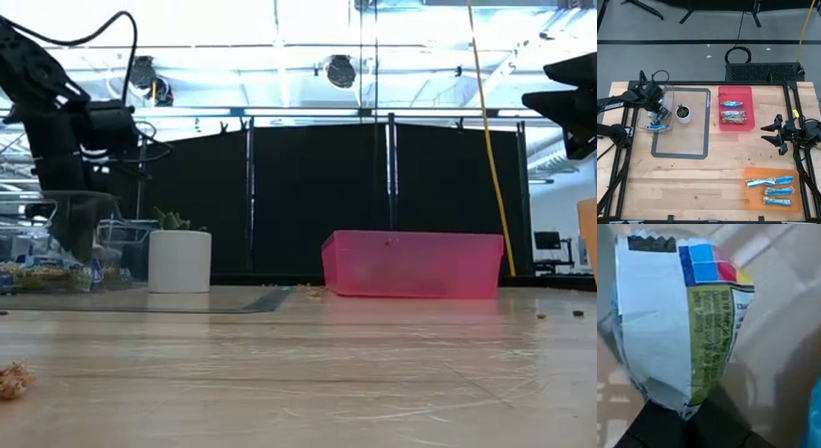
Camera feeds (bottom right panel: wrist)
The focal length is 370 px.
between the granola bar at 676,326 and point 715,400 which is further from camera point 715,400
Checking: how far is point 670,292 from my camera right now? Looks like 8.4cm.
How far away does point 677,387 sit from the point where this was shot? Point 677,387 sits about 8.5cm away.
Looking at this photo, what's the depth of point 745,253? 14.1cm, roughly.
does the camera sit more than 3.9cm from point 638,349 Yes
